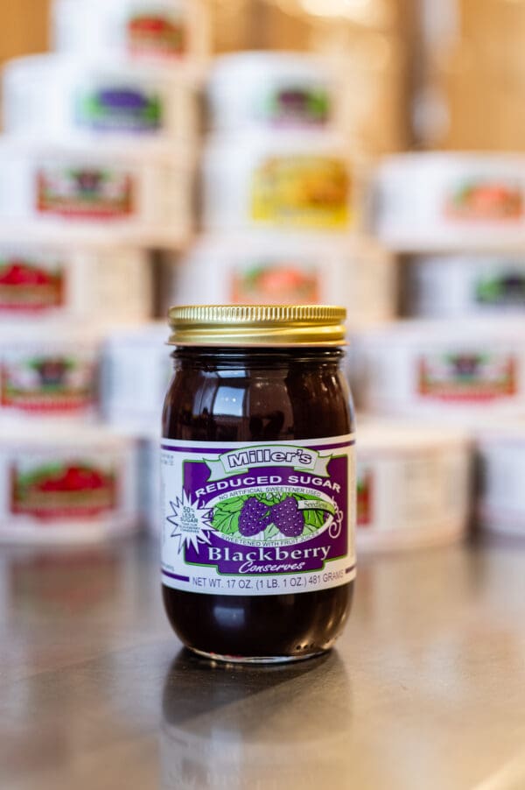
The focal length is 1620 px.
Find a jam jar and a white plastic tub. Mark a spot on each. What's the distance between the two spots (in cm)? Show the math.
Jam jar: at (258, 481), depth ≈ 63.0 cm
White plastic tub: at (286, 273), depth ≈ 103.5 cm
Difference across the image ≈ 11.2 cm
Depth difference = 103.5 - 63.0 = 40.5 cm
Straight-line distance = sqrt(difference across the image^2 + depth difference^2) = sqrt(11.2^2 + 40.5^2) = 42.0 cm
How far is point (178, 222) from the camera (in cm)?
105.5
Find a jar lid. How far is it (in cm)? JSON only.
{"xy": [257, 326], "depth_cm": 62.9}
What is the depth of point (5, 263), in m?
0.97
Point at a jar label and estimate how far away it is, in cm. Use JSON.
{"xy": [257, 516], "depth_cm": 63.0}
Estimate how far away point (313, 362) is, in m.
0.64
